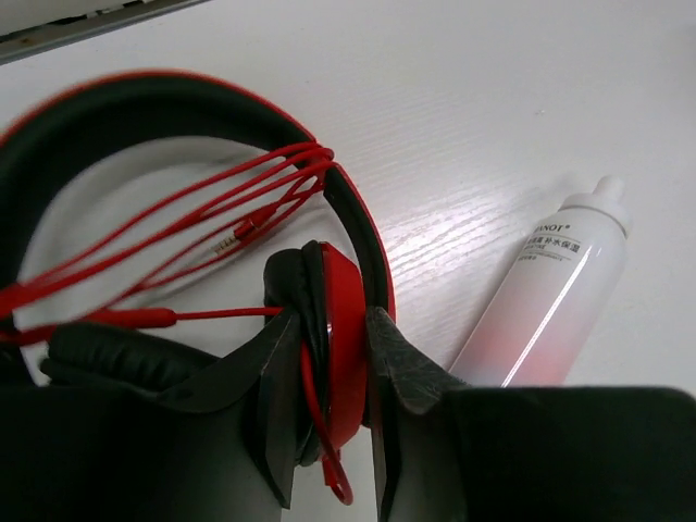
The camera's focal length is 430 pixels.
<question>Any headphones in view? Write 1 for yes and 0 for no.</question>
<answer>1</answer>
<question>Tell me the distance from the viewpoint to the spot at pixel [651, 237]. Answer in cm. Round it. Answer in a sentence.</question>
<answer>The spot at pixel [651, 237] sits about 23 centimetres away.</answer>
